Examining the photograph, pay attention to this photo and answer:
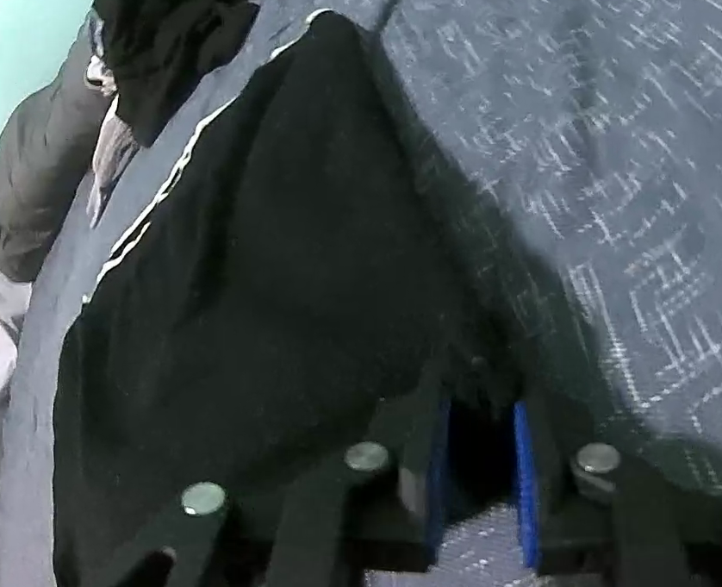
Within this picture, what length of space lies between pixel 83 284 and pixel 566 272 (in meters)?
0.693

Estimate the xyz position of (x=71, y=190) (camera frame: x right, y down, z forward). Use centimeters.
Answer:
(-65.0, -19.6, 102.5)

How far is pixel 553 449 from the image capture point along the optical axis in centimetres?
8.2

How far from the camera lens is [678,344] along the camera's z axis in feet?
0.329

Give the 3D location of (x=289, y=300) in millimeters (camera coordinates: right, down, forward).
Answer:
(-27, 3, 198)

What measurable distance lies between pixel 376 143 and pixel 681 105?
11.3cm

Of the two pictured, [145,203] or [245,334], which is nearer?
[245,334]

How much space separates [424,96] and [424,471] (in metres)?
0.174

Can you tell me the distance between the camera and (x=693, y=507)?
6.5 centimetres

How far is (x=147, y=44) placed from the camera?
0.659 m

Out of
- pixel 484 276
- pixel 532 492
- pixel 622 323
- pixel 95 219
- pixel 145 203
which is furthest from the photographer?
pixel 95 219

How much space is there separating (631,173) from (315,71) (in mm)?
175

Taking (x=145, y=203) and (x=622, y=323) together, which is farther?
(x=145, y=203)

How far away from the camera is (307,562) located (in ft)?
0.211

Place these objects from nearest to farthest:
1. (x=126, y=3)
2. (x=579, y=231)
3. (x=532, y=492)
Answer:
1. (x=532, y=492)
2. (x=579, y=231)
3. (x=126, y=3)

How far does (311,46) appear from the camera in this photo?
0.271 metres

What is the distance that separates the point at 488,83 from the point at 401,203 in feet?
0.200

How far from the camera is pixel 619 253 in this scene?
12.4cm

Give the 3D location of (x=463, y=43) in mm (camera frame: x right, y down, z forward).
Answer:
(41, -107, 207)

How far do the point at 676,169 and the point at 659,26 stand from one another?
5.5 cm

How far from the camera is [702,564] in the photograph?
60 mm

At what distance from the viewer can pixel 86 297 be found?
0.624m

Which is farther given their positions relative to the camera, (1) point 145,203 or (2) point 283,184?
(1) point 145,203
